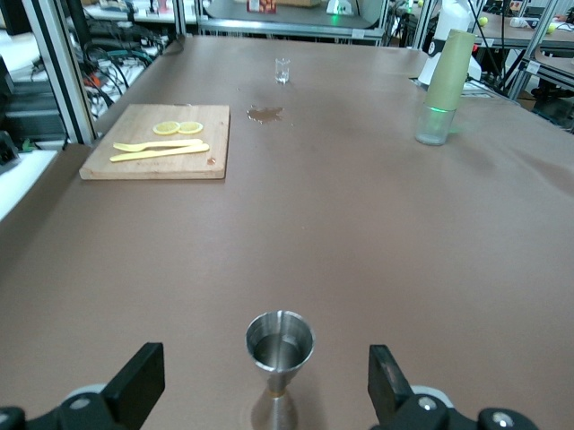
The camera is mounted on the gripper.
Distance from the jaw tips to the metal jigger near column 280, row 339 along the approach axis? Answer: Approx. 10.1 centimeters.
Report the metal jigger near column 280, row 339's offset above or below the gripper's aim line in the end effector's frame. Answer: Down: 4.1 centimeters.
